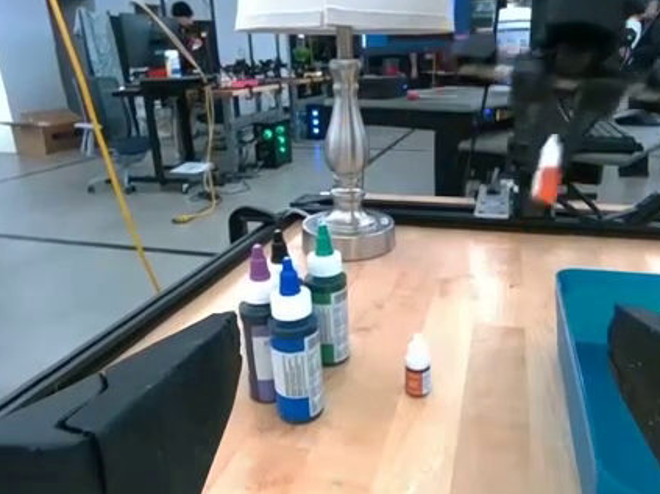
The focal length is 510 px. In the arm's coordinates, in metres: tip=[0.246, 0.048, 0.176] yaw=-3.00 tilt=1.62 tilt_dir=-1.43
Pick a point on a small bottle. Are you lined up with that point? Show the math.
Small bottle: pixel (417, 359)
Where the gripper would land if lowered vertically: below the picture
Offset right in the picture ≈ 0.017 m
Offset up in the picture ≈ 0.239 m
Picture right, in the arm's axes = (cos(yaw), sin(yaw)) = (cos(-3.00), sin(-3.00)) = (-0.990, -0.141)
Picture up, in the arm's axes = (-sin(yaw), cos(yaw)) = (0.141, -0.990)
Move = offset right × picture right + offset up × picture up = 0.017 × (-0.990, -0.141) + 0.239 × (0.141, -0.990) = (0.017, -0.239) m
New position = tip + move = (0.246, 0.048) + (0.017, -0.239) = (0.263, -0.191) m
Distance to move = √(0.017² + (-0.239)²) = 0.240 m
Lined up (within 0.02 m)? 0.240 ≥ 0.02, so no
